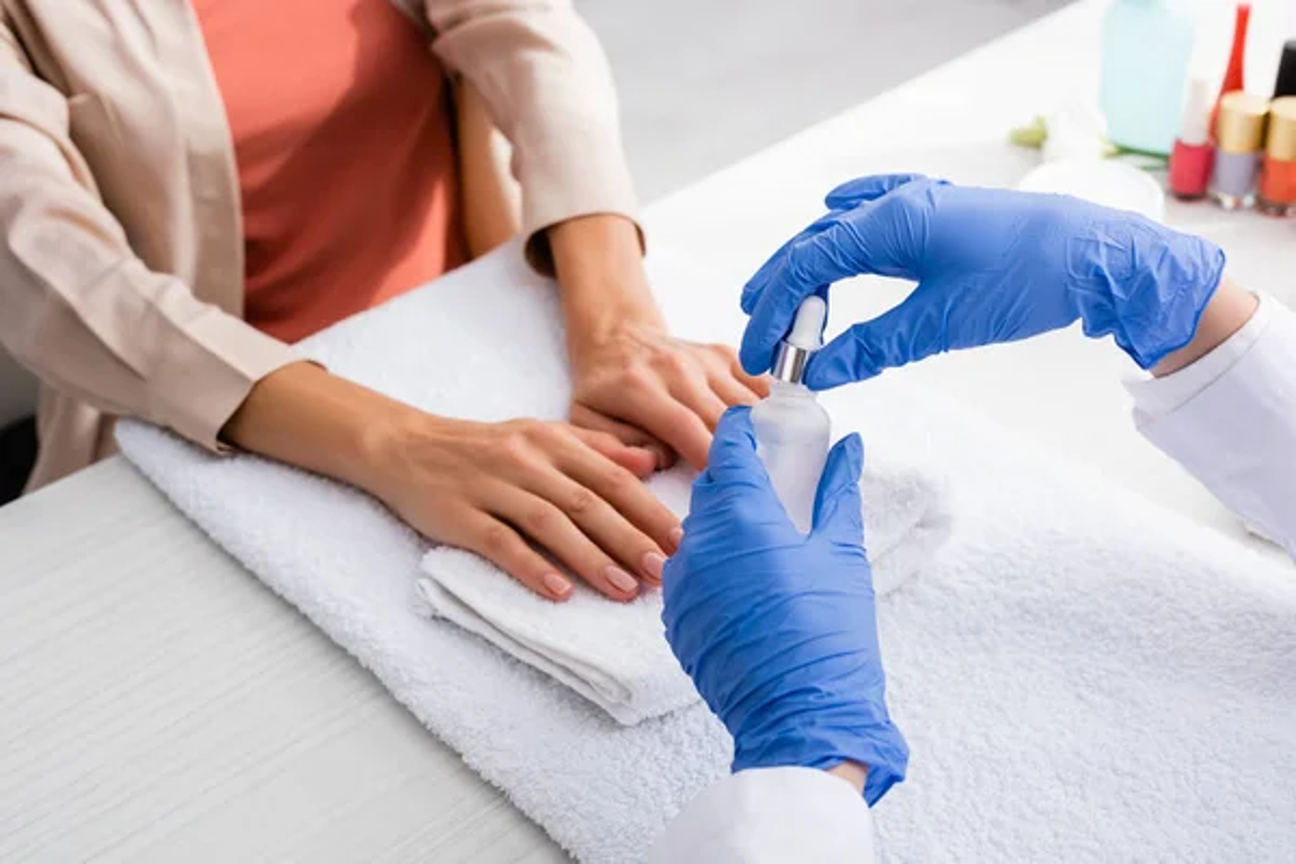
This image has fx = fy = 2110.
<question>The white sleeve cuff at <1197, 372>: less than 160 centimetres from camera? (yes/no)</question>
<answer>Yes.</answer>
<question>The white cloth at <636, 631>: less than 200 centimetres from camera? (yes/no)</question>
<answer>Yes.</answer>
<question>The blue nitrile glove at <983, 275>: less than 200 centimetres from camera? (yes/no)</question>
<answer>Yes.</answer>
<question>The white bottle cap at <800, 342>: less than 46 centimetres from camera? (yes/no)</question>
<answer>No.</answer>
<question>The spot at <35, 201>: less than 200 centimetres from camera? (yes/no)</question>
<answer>Yes.</answer>
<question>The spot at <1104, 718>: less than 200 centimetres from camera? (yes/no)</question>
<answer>Yes.</answer>
